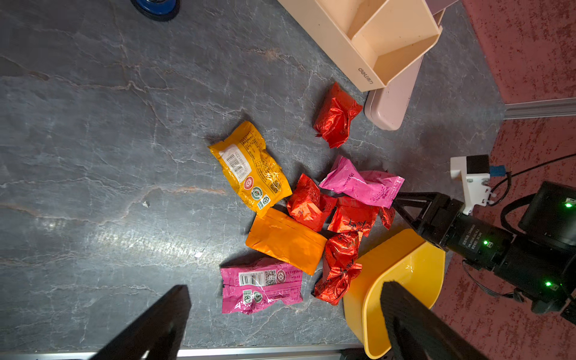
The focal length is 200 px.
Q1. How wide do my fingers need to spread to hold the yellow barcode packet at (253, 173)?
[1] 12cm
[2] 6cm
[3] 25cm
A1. [2]

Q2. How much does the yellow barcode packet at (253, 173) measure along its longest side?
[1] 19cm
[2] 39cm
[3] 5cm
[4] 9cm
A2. [4]

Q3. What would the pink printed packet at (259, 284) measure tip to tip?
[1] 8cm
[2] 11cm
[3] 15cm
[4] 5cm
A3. [2]

